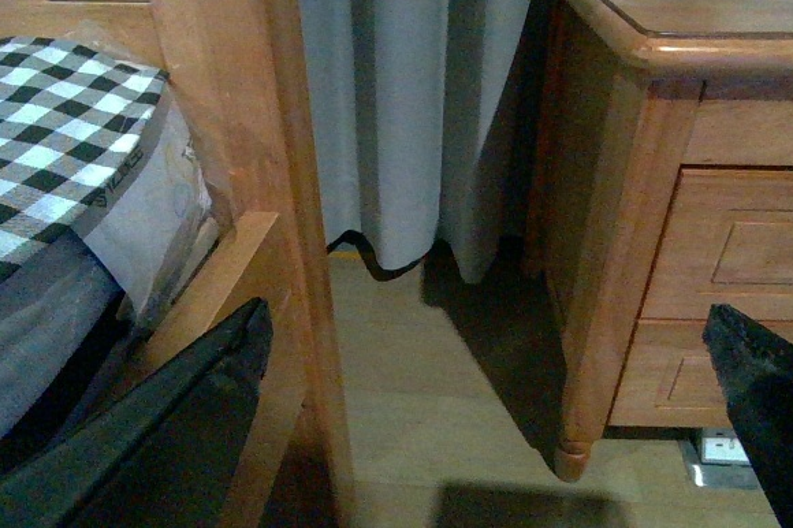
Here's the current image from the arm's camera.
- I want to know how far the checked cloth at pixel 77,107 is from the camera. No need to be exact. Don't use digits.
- two hundred forty-six millimetres
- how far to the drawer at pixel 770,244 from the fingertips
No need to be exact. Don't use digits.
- three hundred ninety-nine millimetres
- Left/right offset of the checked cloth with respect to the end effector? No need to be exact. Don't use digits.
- left by one hundred seventy-two millimetres
